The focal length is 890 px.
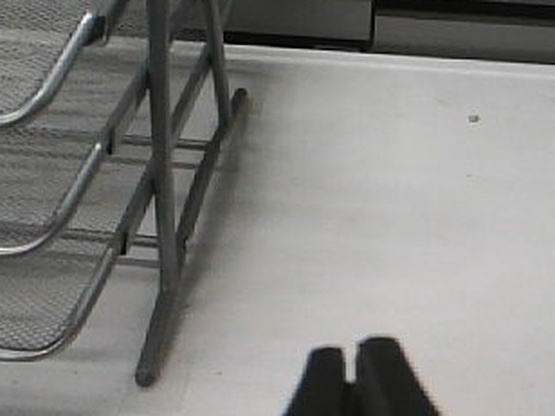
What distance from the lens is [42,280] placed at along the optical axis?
0.50 metres

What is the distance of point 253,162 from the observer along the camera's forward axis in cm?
61.1

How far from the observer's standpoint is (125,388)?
459 mm

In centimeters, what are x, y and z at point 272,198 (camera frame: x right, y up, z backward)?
(-0.3, 0.6, -58.0)

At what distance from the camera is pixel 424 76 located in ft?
2.28

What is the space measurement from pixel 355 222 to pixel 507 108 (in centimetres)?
17.9

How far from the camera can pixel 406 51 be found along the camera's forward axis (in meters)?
0.73

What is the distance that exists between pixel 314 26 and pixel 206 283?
0.29 metres

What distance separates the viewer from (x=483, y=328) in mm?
484

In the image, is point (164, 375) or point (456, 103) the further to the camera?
point (456, 103)

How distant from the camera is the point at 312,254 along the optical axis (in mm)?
535

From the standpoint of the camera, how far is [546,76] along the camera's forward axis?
69.3 cm

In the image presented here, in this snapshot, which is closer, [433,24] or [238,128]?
[238,128]

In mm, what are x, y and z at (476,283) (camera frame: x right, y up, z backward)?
(116, -44, -511)

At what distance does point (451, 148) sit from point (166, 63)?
0.25 m

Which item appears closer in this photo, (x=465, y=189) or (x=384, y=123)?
(x=465, y=189)

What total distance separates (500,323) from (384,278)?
7.2 centimetres

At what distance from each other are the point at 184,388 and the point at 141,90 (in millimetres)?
151

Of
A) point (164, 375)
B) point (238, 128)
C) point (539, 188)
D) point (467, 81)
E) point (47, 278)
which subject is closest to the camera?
point (164, 375)

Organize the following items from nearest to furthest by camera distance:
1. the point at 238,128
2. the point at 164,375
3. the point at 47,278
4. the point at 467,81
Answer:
the point at 164,375 → the point at 47,278 → the point at 238,128 → the point at 467,81

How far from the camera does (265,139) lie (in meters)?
0.63

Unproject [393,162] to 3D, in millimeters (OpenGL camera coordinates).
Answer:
(80, 31, -608)
